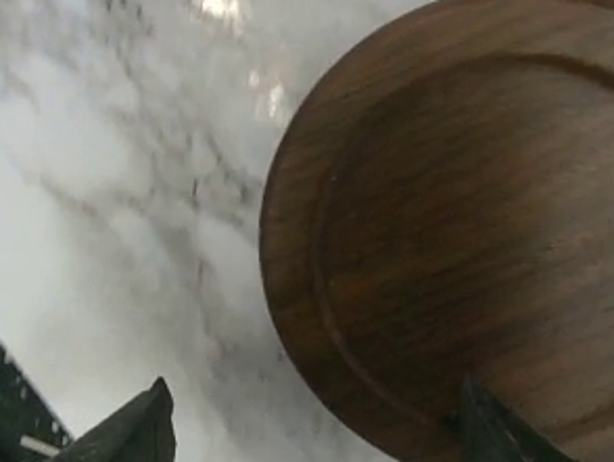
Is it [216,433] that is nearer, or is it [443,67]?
[443,67]

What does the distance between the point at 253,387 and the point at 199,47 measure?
0.066 meters

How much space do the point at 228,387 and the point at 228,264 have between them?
1.03 inches

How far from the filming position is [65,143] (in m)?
0.158

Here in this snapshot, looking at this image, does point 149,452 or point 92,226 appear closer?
point 149,452

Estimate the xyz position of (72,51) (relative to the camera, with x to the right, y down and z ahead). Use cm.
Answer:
(-4.2, -3.2, 15.3)

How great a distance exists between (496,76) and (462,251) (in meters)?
0.030

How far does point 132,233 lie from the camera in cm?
16.0

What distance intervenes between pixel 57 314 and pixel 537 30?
107mm

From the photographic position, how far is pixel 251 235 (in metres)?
0.155

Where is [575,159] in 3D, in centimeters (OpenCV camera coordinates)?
(4.4, -1.2, 13.4)

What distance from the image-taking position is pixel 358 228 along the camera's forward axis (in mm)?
144

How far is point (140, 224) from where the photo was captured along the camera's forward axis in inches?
6.26

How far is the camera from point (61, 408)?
0.174 m

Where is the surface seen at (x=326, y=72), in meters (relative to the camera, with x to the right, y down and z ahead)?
(0.003, -0.026, 0.140)

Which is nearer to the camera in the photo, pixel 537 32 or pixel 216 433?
pixel 537 32

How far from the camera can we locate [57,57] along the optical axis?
0.504ft

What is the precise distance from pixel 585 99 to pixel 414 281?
4.1cm

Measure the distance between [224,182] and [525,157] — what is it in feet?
0.178

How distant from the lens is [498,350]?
0.144 m

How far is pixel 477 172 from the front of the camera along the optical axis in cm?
13.8
